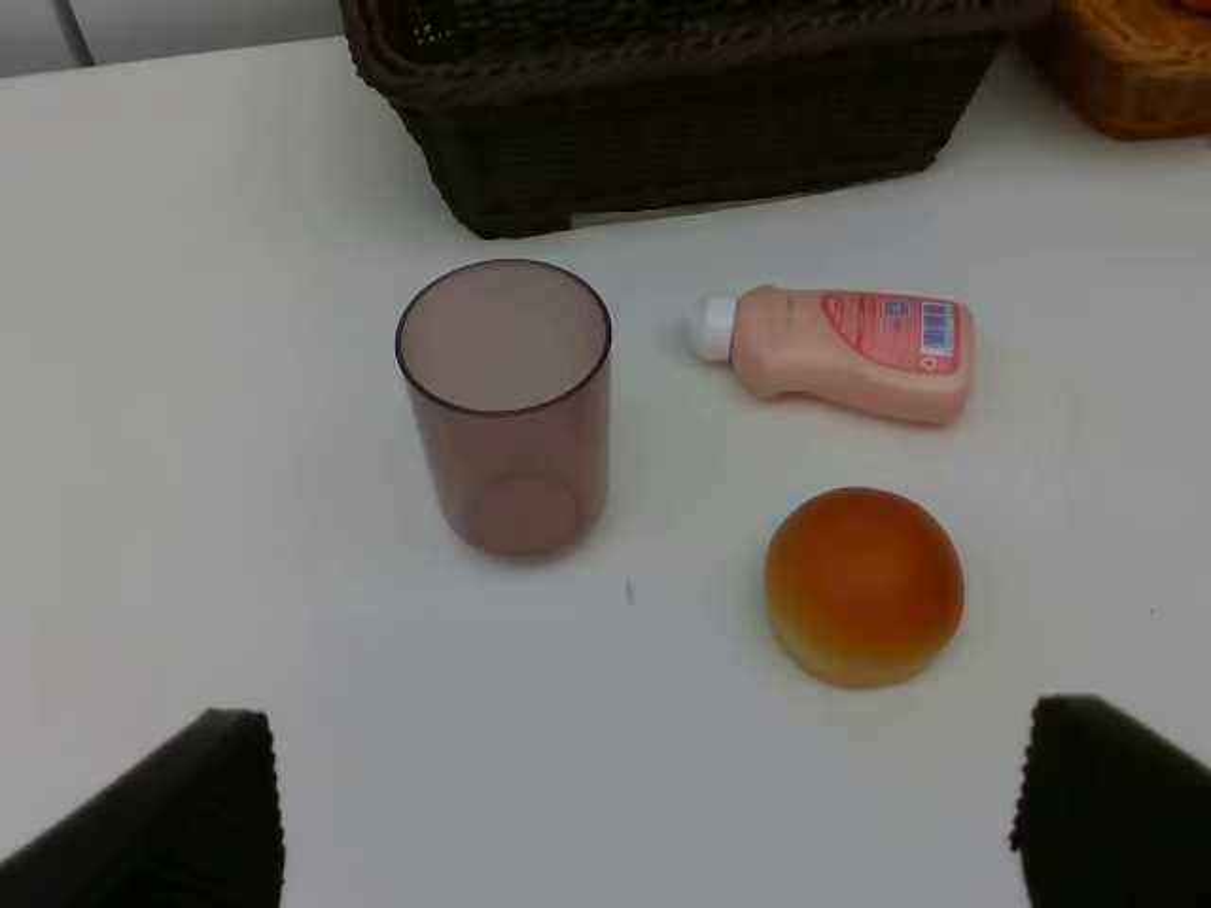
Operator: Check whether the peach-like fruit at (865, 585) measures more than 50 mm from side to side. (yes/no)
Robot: yes
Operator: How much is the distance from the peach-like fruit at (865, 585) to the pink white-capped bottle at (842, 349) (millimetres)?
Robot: 114
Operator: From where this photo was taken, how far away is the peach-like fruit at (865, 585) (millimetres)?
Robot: 375
